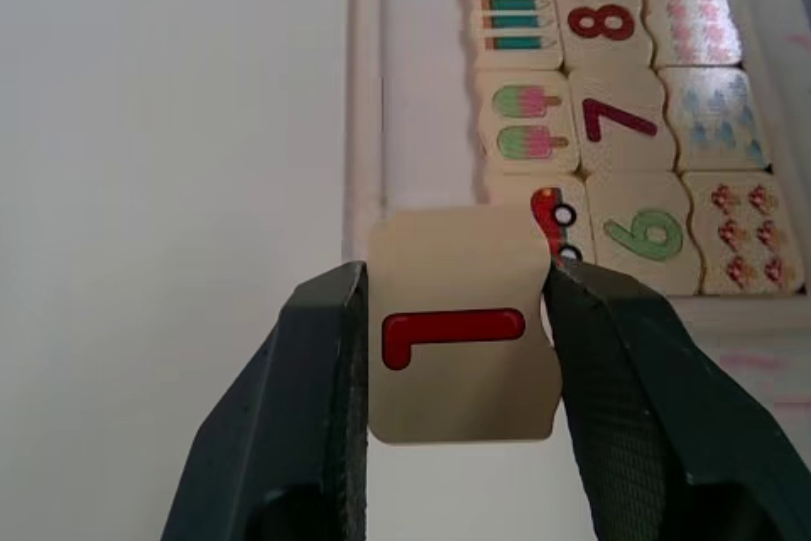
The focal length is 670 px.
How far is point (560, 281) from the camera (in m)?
0.094
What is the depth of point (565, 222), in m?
0.186
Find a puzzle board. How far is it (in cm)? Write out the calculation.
Location: (610, 85)
Opposite edges: (352, 76), (769, 76)
Span in pixels = 769 - 352 = 417 px
Actual span ≈ 13.2 cm
Distance = focal length * actual span / span in pixels = 670 * 13.2 / 417 = 21.2 cm
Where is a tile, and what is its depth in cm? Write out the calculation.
Location: (742, 229)
Opposite edges: (734, 173), (755, 293)
Span in pixels = sqrt((755 - 734)^2 + (293 - 173)^2) = 122 px
Actual span ≈ 3.5 cm
Distance = focal length * actual span / span in pixels = 670 * 3.5 / 122 = 19.2 cm
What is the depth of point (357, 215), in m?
0.191
